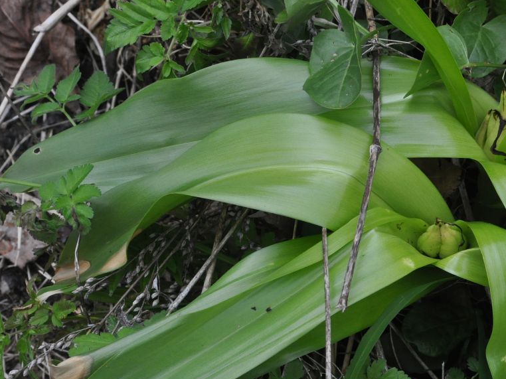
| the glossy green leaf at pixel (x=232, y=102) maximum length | 26.6 centimeters. |
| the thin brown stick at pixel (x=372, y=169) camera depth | 43.2 centimeters. |
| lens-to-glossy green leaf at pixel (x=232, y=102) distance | 47.5 centimeters. |
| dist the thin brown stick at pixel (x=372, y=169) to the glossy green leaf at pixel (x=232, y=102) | 9.4 centimeters. |
